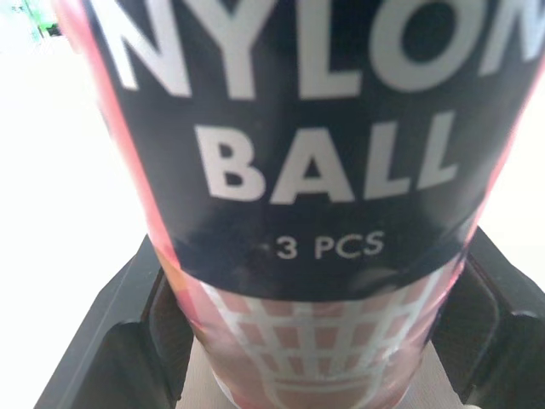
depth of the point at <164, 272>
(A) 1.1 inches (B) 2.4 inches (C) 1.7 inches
B
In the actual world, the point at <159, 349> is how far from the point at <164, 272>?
0.6 inches
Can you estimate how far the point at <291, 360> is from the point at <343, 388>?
0.5 inches
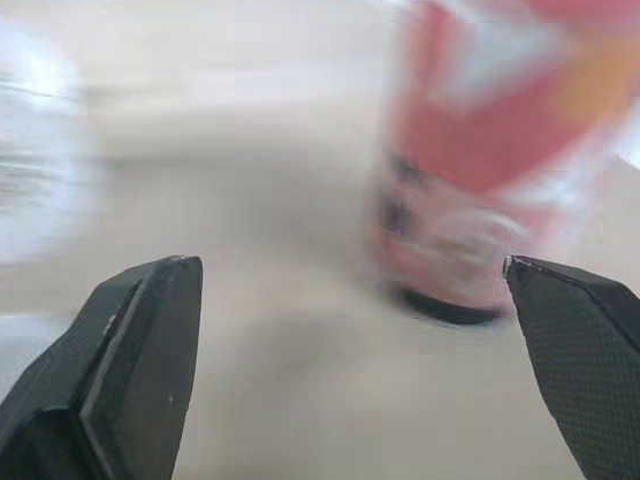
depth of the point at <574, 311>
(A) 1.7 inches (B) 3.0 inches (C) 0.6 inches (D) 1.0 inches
B
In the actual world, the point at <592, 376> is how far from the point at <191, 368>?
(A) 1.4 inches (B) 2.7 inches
B
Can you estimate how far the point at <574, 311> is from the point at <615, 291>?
0.3 inches
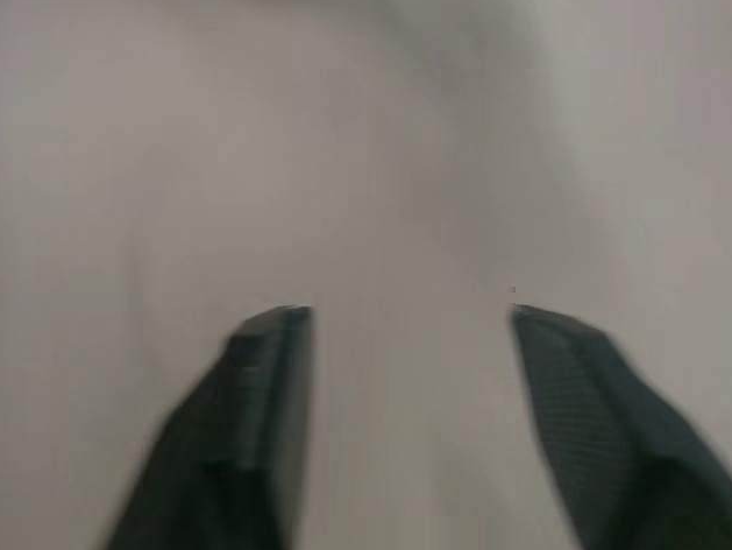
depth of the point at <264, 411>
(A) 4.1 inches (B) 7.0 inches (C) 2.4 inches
C
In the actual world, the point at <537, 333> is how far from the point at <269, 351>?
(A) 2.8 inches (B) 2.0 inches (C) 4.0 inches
B
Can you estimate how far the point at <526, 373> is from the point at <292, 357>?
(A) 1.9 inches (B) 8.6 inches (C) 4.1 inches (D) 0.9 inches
A
